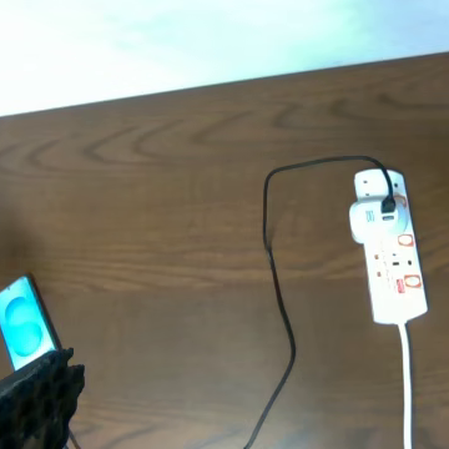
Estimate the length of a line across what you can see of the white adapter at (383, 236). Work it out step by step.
Physical size ≈ 20.7 cm
Endpoints: (371, 170), (400, 323)
Size in the image = √((400 - 371)² + (323 - 170)²) = 156 px
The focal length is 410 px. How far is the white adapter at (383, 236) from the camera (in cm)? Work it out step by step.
Distance = focal length × physical size / size in the image = 410 × 20.7 / 156 = 54.4 cm
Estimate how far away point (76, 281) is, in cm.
62.2
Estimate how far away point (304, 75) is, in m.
0.676
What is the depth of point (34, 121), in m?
0.760
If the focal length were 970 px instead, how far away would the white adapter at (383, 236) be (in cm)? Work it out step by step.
Distance = focal length × physical size / size in the image = 970 × 20.7 / 156 = 128.7 cm
